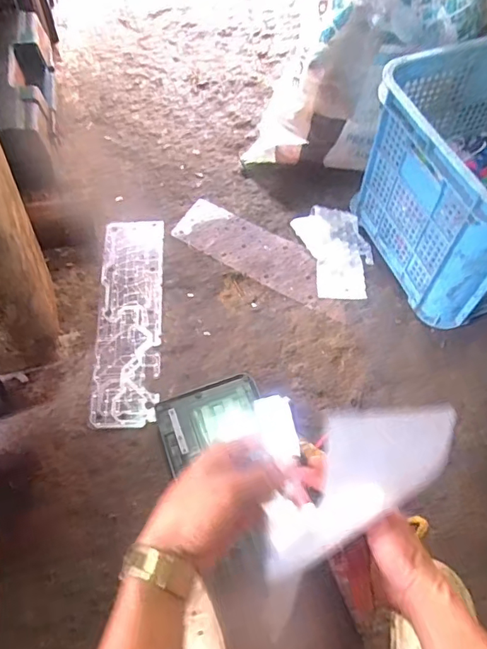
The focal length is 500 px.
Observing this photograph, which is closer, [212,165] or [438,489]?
[438,489]

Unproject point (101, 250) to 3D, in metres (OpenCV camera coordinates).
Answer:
(-0.270, -0.141, 0.944)

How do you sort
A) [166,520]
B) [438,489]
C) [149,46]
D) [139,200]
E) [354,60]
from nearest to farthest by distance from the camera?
1. [166,520]
2. [438,489]
3. [354,60]
4. [139,200]
5. [149,46]

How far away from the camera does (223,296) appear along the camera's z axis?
3.040ft

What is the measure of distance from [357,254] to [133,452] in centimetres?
55.3

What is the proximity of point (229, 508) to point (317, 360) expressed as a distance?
1.719 feet

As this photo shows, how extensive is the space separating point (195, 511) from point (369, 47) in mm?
818

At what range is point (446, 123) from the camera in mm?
908

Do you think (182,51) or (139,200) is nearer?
(139,200)

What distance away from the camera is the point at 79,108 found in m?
1.10

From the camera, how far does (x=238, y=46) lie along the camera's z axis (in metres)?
1.26

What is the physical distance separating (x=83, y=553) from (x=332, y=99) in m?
0.86

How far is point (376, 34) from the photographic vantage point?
2.733 ft

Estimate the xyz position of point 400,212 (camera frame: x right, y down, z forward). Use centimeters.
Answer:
(27.2, -19.6, 86.2)

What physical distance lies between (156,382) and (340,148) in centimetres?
57.5

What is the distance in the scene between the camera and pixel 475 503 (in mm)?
760

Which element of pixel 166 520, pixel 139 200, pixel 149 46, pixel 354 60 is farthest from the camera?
pixel 149 46

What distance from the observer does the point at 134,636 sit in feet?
1.07

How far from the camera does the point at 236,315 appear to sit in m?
0.91

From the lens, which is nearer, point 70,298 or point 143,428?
point 143,428

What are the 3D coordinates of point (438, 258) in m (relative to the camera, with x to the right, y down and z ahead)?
(0.316, -0.108, 0.801)

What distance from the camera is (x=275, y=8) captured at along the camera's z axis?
130.9 centimetres

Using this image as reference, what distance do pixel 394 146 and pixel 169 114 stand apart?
0.55 metres
